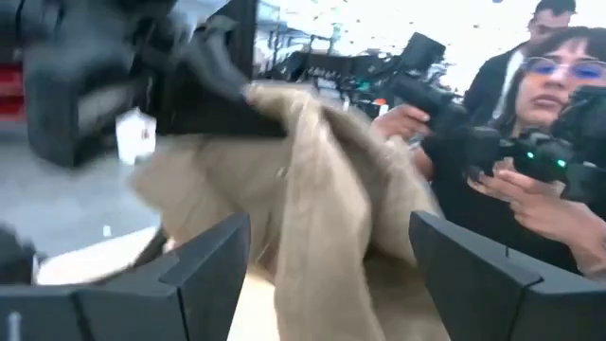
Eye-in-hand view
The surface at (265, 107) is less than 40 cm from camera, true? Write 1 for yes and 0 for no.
1
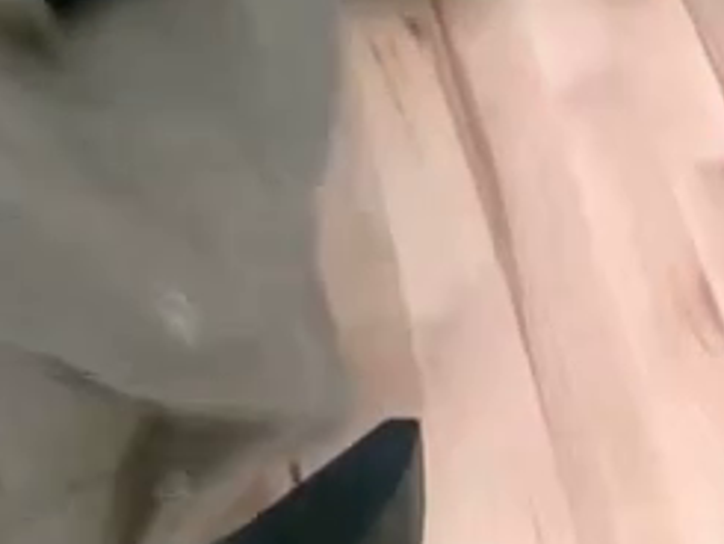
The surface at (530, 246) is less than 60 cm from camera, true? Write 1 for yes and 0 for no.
1
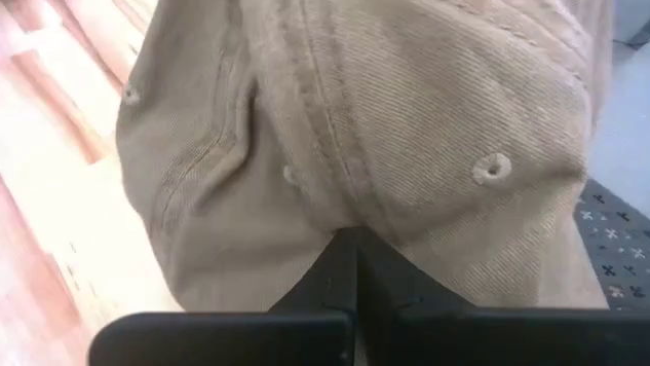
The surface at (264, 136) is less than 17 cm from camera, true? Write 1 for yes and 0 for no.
1
